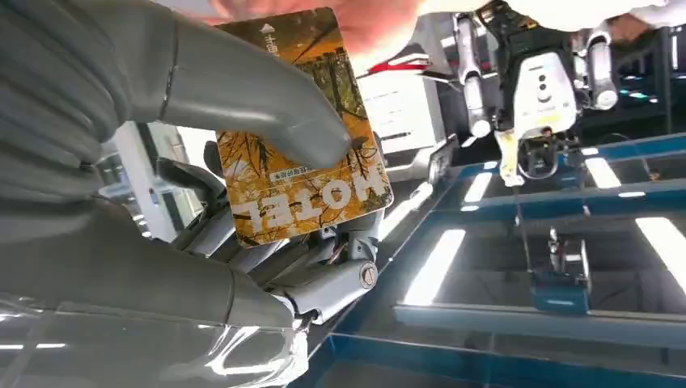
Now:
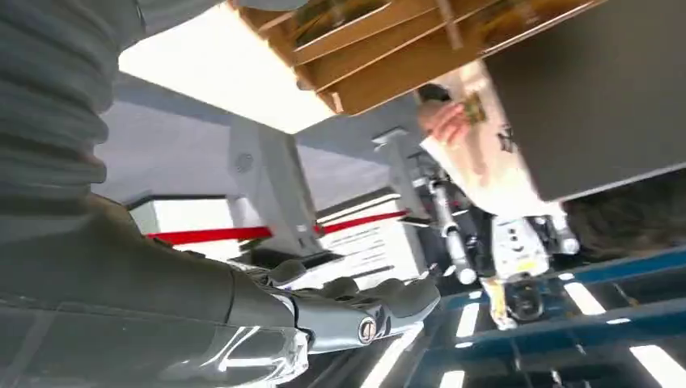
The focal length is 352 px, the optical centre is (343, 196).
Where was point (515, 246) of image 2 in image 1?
[542, 95]
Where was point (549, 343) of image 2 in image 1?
[554, 211]
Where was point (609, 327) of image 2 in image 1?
[620, 200]
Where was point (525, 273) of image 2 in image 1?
[546, 128]
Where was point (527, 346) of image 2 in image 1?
[532, 211]
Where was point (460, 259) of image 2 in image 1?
[476, 109]
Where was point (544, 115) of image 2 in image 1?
out of view
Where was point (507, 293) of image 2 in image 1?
[521, 149]
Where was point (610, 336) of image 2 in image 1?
[618, 208]
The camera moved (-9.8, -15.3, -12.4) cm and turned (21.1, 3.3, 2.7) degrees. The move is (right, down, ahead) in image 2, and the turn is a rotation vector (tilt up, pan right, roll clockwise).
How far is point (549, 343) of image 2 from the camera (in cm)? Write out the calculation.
Same point in image 1: (554, 211)
Lens distortion: small
Without the rotation = (554, 211) rotated by (-21.1, -3.3, -2.7) degrees = (547, 336)
Shift in y = 336 − 343 = -7 px, too small to triangulate
Estimated depth ≈ 376.9 cm
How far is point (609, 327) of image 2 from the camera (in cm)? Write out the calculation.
Same point in image 1: (620, 200)
Lens distortion: small
Without the rotation = (620, 200) rotated by (-21.1, -3.3, -2.7) degrees = (608, 320)
Shift in y = 320 − 327 = -7 px, too small to triangulate
Estimated depth ≈ 356.7 cm
